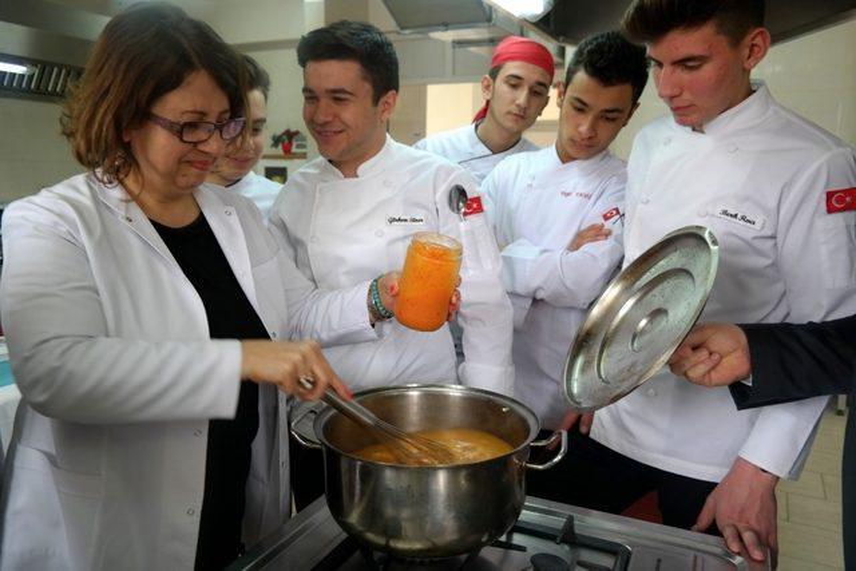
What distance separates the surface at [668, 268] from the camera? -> The distance between the lens and the surface at [668, 268] is 4.3 ft.
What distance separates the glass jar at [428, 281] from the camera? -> The distance between the lens and the glass jar at [428, 281] is 4.5 ft.
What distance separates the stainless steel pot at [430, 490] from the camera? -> The distance between the lens and the stainless steel pot at [430, 490] is 3.4 ft.
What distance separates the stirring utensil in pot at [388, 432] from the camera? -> The distance between the lens and the stirring utensil in pot at [388, 432] is 3.9 ft.
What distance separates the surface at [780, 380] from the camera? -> The distance between the lens and the surface at [780, 380] is 4.3 ft.
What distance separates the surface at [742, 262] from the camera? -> The distance between the lens and the surface at [742, 262] is 4.8 ft.
